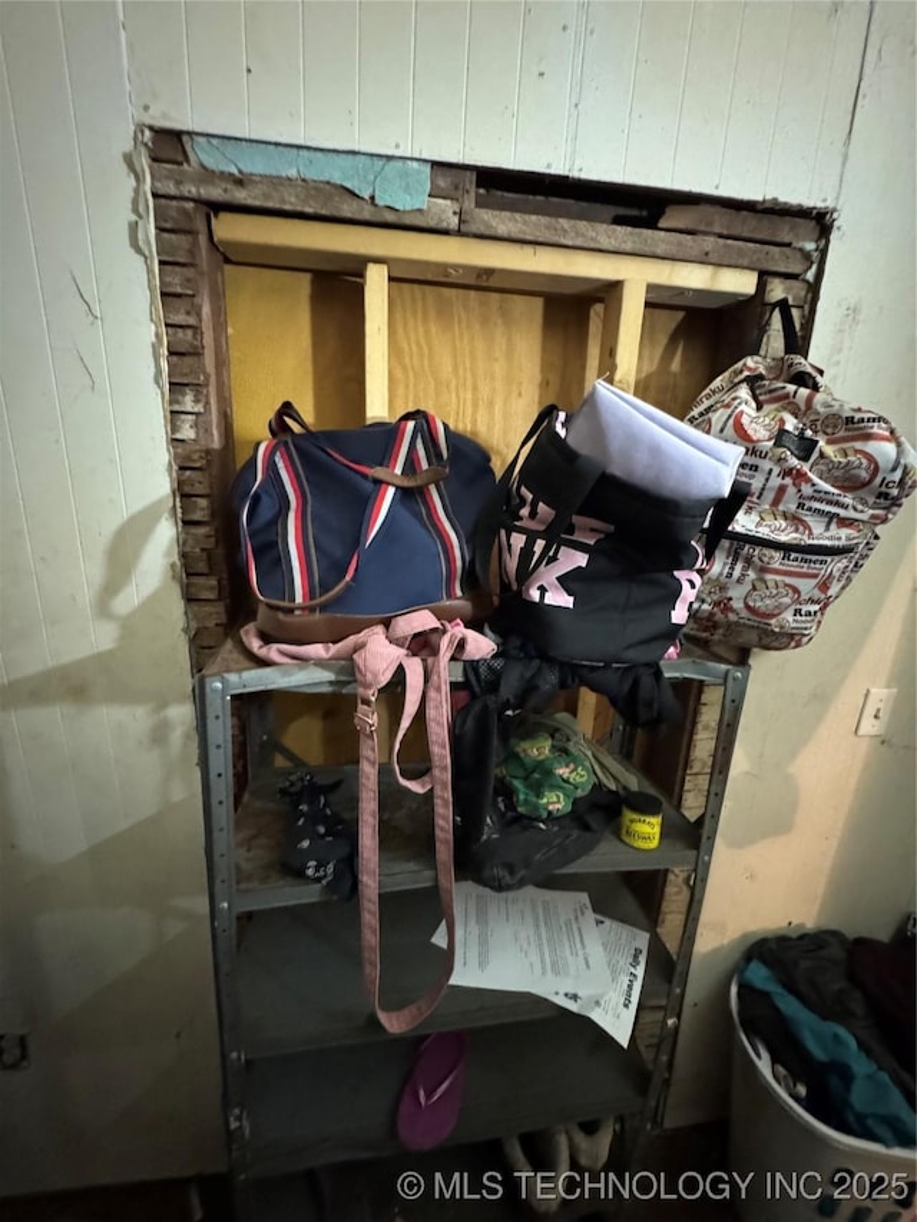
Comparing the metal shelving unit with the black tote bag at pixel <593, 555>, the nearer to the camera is the black tote bag.
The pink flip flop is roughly 4.3 inches across.
